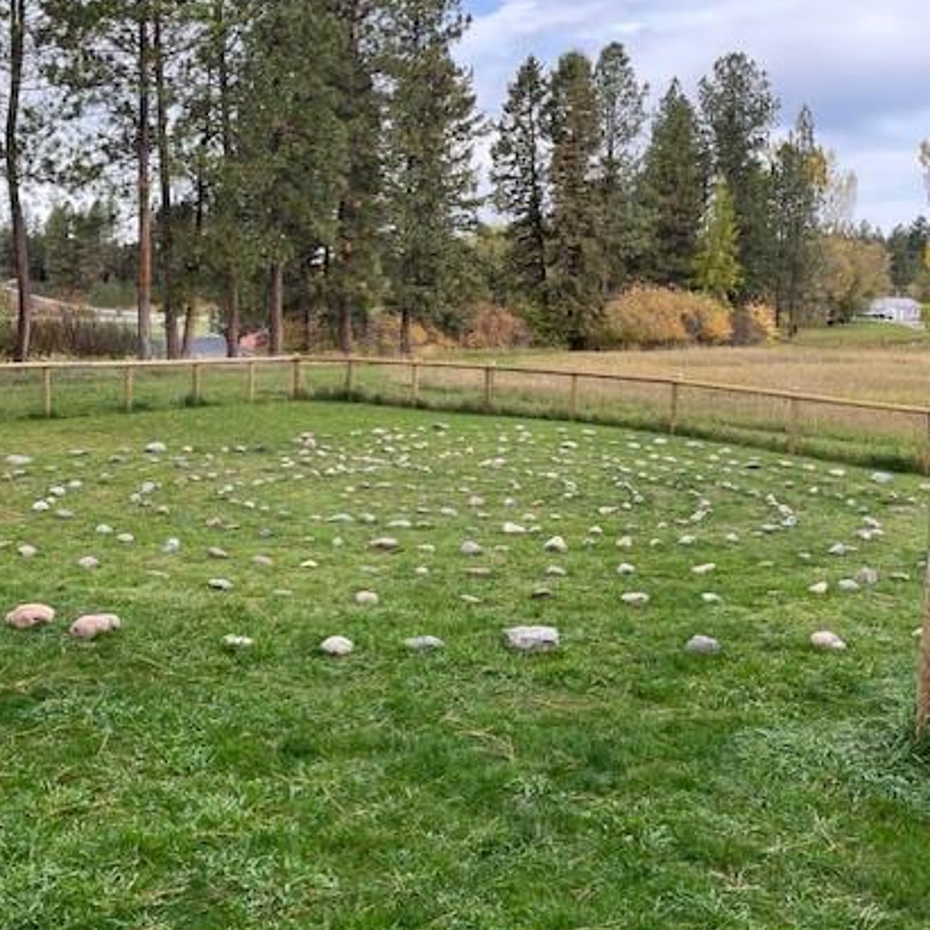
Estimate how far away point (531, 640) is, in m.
4.211
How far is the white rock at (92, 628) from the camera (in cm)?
417.6
